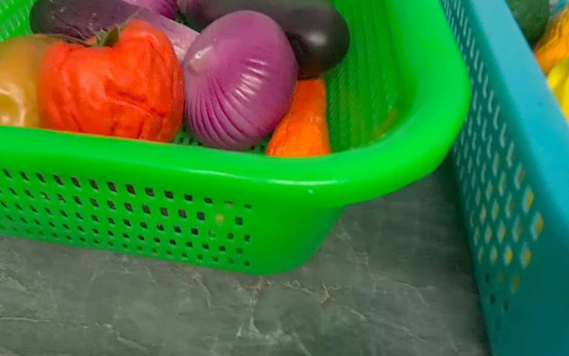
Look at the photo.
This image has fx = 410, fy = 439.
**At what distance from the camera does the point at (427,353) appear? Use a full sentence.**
The distance between the lens and the point at (427,353) is 18.8 centimeters.

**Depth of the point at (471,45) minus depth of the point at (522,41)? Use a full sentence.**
With the point at (522,41) set to zero depth, the point at (471,45) sits at 2.9 centimeters.

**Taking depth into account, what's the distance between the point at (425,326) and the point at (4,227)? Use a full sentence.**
The distance of the point at (425,326) from the point at (4,227) is about 20.4 centimeters.

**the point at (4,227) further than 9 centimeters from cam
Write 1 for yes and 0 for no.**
1

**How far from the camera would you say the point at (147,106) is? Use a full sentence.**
In this image, the depth of the point at (147,106) is roughly 18.9 centimeters.

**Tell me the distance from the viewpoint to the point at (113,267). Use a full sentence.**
In this image, the depth of the point at (113,267) is roughly 19.4 centimeters.

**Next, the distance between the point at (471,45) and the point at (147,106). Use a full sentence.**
The 3D distance between the point at (471,45) and the point at (147,106) comes to 13.8 centimeters.

